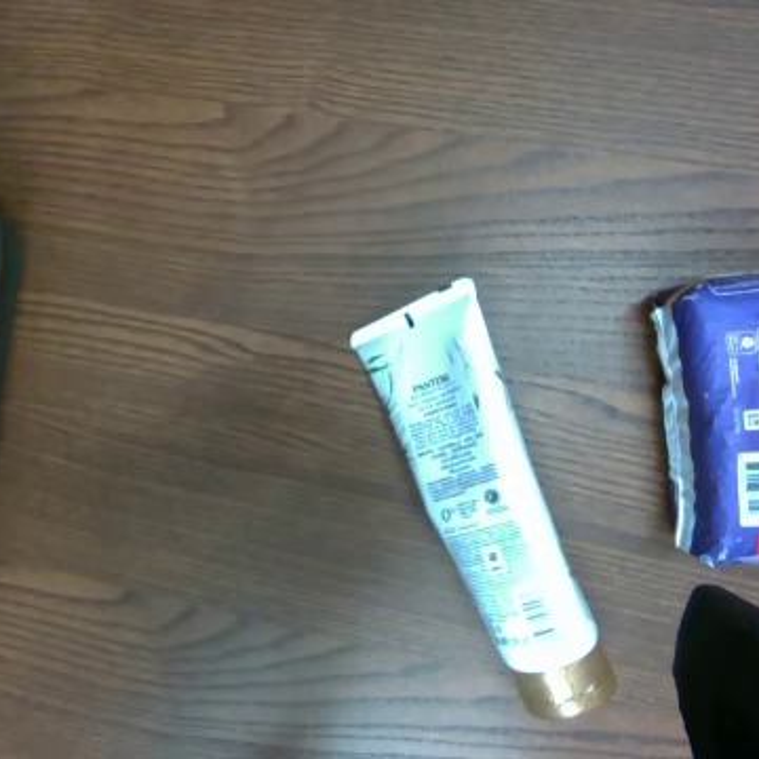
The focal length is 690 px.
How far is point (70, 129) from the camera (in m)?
0.401
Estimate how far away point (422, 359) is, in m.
0.351
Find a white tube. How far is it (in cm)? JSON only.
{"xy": [426, 355], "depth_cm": 34.9}
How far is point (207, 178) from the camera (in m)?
0.389
